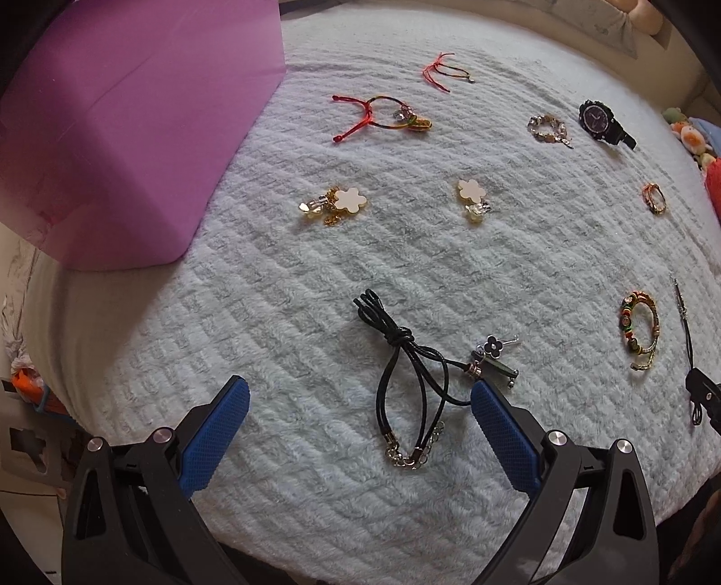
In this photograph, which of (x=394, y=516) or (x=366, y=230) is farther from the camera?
(x=366, y=230)

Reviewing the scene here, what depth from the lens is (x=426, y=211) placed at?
158 mm

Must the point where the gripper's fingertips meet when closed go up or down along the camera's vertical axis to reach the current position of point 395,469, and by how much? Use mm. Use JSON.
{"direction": "down", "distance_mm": 42}

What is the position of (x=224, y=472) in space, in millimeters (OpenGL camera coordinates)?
(-70, -88, -109)

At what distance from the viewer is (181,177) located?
5.18 inches

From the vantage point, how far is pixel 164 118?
96mm

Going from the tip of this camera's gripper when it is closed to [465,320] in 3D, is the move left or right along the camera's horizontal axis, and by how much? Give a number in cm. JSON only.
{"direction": "right", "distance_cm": 5.3}

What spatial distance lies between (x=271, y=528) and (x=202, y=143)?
23.4cm

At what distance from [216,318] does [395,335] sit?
0.098 m

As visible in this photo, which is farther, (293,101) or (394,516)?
(293,101)

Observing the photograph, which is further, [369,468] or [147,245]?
[147,245]

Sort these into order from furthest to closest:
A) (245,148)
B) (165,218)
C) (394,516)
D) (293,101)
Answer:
(293,101) → (245,148) → (165,218) → (394,516)

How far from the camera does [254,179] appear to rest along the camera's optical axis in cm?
17.8

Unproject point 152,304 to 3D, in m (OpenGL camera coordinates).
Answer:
(-0.138, -0.003, -0.145)

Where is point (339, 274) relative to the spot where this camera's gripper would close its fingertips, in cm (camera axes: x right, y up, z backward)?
(-1.1, 4.9, -1.4)

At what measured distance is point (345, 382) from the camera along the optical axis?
12.3cm

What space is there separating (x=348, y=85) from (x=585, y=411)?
0.353m

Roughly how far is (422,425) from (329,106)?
0.268m

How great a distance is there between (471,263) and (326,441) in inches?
4.62

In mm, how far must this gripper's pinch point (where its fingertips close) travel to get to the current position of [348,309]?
32

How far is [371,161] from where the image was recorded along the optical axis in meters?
0.176

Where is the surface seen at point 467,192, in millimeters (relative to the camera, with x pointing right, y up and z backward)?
(70, 71, -162)

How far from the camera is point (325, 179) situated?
0.561 feet

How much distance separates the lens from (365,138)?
7.50 inches

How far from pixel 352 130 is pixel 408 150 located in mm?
47

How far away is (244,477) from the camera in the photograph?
0.108m

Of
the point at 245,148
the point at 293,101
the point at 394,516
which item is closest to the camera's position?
the point at 394,516
